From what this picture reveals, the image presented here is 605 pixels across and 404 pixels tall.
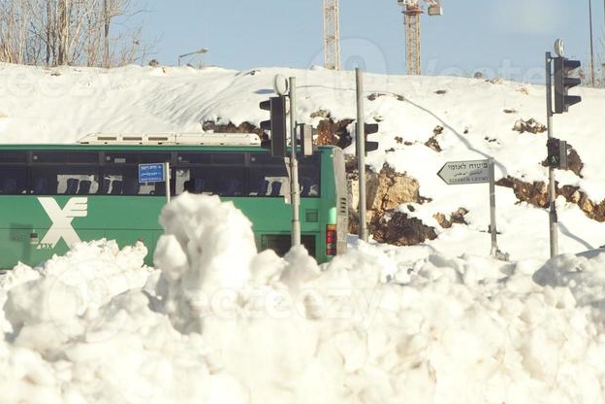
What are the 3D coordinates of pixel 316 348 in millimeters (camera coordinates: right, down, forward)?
(67, 747, 6991)

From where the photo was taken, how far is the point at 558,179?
44719mm

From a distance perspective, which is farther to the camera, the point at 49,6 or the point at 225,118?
the point at 49,6

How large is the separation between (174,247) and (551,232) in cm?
2565

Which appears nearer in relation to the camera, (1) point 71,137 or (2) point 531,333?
(2) point 531,333

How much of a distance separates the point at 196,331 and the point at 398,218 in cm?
3551

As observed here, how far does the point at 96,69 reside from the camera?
57580 millimetres

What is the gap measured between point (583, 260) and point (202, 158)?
16781 millimetres

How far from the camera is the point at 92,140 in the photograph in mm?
28964

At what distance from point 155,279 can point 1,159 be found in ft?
69.1

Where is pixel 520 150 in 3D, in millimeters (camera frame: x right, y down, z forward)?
(7287, -1779, 46180)

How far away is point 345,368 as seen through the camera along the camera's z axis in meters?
7.21

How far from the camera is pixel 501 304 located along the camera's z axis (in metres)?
9.02

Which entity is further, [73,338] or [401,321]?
[401,321]

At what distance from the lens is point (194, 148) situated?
2861 cm

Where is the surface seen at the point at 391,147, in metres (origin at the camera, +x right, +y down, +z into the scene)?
(2.94, -1.84, 45.29)

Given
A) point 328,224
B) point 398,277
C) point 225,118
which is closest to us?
point 398,277

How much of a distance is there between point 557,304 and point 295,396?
360cm

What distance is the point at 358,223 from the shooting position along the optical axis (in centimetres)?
4192

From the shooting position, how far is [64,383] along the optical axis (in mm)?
5595

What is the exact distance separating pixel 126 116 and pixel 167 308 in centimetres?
4512

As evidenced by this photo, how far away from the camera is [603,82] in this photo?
6834 cm

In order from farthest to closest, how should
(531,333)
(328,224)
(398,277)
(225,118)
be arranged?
(225,118) → (328,224) → (398,277) → (531,333)
